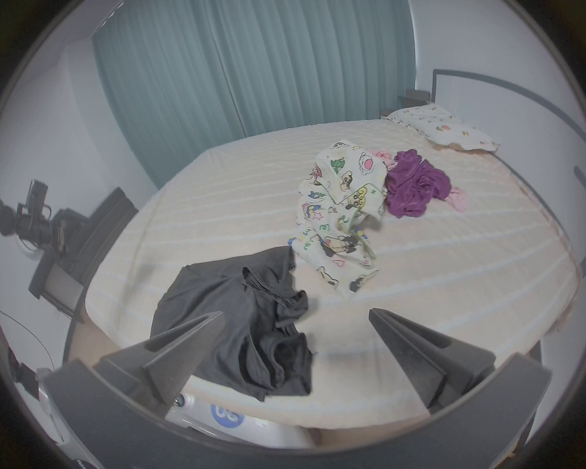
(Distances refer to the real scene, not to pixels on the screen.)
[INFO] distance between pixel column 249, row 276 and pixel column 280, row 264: 5.8 centimetres
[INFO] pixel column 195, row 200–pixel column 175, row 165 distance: 172.4 centimetres
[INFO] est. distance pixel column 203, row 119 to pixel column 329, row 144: 144.7 centimetres
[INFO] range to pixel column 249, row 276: 24.2 centimetres
